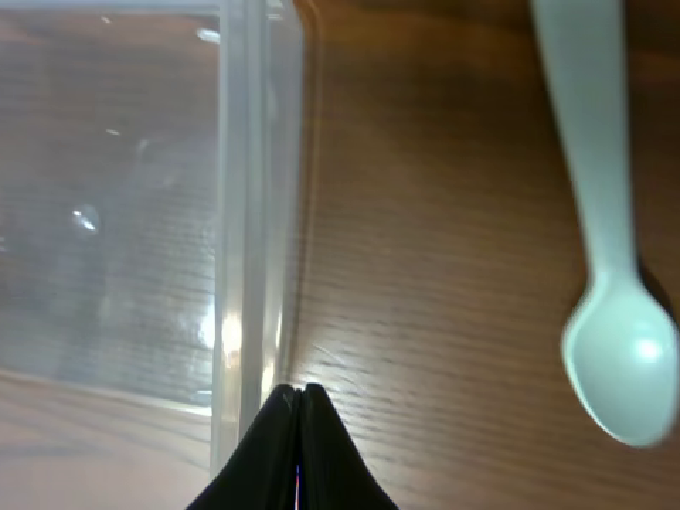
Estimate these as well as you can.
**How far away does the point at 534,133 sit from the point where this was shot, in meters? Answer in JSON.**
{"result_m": 0.156}

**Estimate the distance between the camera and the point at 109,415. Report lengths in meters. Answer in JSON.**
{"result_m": 0.202}

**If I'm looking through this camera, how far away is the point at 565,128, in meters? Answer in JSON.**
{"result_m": 0.150}

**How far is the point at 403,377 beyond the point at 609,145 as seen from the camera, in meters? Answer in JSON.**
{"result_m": 0.033}

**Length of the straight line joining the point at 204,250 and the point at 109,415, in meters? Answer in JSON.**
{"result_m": 0.095}

